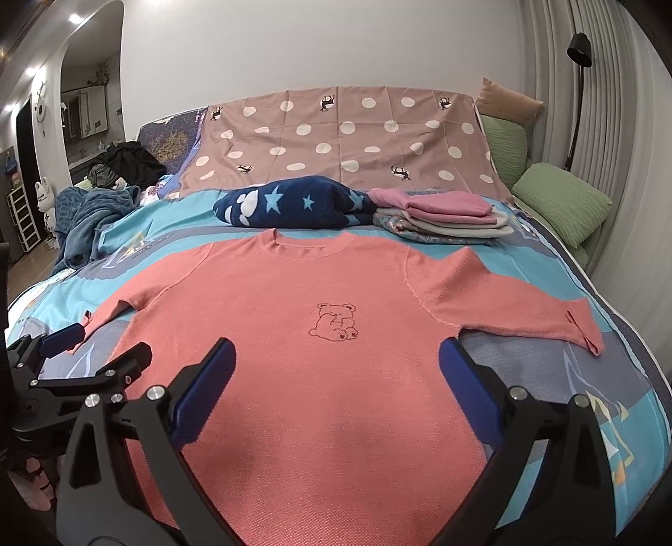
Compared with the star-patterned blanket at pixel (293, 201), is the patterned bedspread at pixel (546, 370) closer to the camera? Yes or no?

Yes

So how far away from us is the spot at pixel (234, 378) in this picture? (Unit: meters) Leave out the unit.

0.203

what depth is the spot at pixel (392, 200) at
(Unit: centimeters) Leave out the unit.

41.6

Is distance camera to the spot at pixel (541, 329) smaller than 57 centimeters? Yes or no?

Yes

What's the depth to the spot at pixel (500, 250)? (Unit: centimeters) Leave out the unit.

40.4

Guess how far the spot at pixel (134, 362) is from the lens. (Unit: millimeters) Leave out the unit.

116

